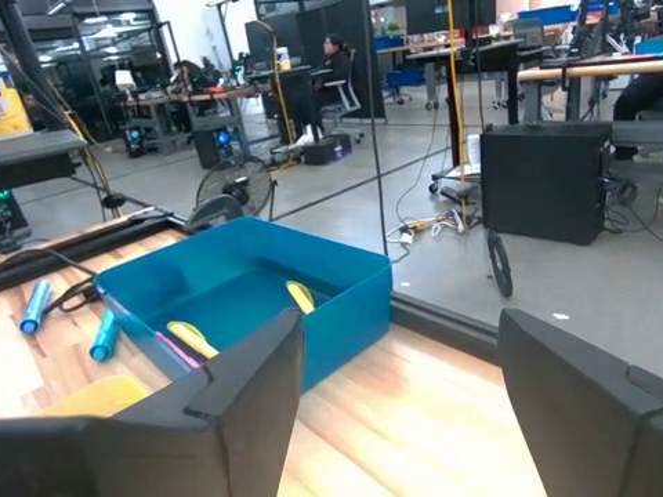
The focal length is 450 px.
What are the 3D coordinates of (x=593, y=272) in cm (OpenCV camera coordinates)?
(123.0, 11.4, 201.8)

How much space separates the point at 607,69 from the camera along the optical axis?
1.980m

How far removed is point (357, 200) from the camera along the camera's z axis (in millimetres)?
3578

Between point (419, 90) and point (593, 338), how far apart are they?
239.30 inches

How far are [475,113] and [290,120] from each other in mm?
2194

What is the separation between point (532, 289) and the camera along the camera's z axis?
198.2 centimetres

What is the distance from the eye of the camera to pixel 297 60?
499.0 centimetres

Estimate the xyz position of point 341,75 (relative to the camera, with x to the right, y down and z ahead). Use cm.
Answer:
(12.0, -190.5, 494.2)

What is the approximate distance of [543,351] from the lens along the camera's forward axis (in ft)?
0.268

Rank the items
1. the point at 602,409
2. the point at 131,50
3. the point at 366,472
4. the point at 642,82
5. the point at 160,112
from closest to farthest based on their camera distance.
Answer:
the point at 602,409 → the point at 366,472 → the point at 642,82 → the point at 131,50 → the point at 160,112

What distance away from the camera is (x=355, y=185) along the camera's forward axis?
12.915 feet

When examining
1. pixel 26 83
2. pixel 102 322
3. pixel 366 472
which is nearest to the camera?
pixel 366 472

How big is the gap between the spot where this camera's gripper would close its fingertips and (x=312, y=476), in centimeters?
21.3

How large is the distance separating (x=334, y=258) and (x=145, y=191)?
484.6 cm

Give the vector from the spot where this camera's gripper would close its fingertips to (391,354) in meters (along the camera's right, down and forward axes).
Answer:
(0.033, 0.070, 0.267)

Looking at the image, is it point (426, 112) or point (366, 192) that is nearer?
point (366, 192)

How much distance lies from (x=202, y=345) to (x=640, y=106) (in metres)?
2.541

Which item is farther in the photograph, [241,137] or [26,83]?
[241,137]

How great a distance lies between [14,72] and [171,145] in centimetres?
526.0

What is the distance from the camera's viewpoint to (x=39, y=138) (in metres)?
1.066

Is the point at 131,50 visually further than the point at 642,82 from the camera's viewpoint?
Yes

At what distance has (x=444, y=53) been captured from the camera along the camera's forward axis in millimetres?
2610

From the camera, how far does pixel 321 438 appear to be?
30.6 centimetres

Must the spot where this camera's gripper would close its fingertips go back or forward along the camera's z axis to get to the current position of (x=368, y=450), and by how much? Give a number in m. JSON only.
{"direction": "forward", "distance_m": 0.181}

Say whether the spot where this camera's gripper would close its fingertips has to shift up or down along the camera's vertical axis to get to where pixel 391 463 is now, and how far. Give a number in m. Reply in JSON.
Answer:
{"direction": "down", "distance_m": 0.115}

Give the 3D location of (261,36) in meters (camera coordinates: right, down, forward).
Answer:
(-0.760, -2.335, 5.002)

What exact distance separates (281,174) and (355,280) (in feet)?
14.414
